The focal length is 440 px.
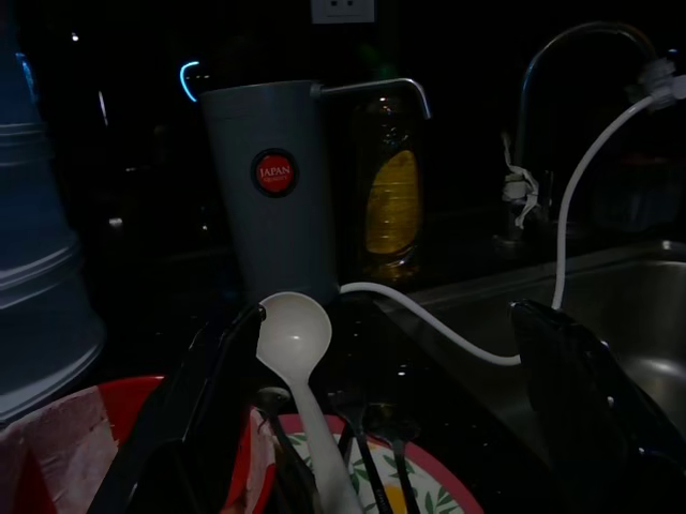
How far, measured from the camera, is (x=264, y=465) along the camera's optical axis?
18.6 centimetres

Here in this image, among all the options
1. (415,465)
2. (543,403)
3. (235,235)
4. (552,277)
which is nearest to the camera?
(543,403)

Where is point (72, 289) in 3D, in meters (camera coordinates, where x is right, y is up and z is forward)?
(-0.254, -0.032, 0.404)

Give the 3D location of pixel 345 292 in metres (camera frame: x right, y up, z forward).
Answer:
(0.000, -0.046, 0.531)

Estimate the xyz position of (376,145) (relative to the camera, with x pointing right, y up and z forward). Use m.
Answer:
(0.038, 0.134, 0.531)

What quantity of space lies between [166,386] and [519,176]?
619 mm

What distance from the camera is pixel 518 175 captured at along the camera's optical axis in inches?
24.06

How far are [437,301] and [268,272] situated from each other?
0.227m

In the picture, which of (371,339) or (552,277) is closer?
(371,339)

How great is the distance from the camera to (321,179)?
17.63 inches

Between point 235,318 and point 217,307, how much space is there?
0.454 meters

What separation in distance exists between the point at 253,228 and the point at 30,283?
0.627 feet

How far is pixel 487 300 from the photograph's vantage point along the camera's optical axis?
22.96 inches

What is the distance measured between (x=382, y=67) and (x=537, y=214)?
288 mm

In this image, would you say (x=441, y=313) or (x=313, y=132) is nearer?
(x=313, y=132)

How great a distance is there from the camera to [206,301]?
533 millimetres

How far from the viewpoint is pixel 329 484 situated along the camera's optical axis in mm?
212

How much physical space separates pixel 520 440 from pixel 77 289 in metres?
0.405

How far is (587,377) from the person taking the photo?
7.5 cm

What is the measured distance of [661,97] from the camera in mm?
526

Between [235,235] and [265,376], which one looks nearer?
[265,376]

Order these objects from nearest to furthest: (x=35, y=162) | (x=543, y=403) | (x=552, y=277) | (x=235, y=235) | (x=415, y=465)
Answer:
(x=543, y=403) < (x=415, y=465) < (x=35, y=162) < (x=235, y=235) < (x=552, y=277)

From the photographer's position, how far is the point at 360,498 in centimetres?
23.1
